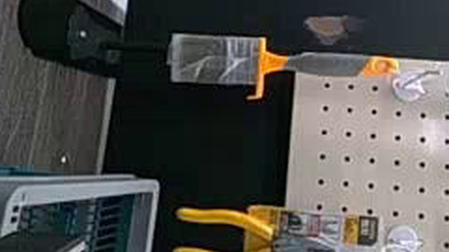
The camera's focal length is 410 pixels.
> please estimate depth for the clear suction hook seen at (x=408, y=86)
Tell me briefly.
The clear suction hook seen at (x=408, y=86) sits about 49.3 centimetres away.
